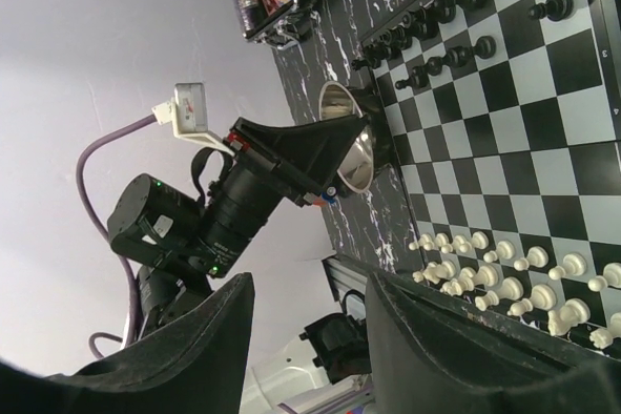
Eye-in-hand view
**To back away from the black pawn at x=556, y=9, should the gripper move toward the right or left side of the image?**
left

**Is more or less of the chessboard at x=500, y=62 found on the photo's left half than on its right half?**
less

**Would rotating the camera to the left push the chessboard at x=500, y=62 further from the centre of view?**
yes

**Turning the camera which way, right or left, would fail to move the black pawn toward the centre of the frame?**
left

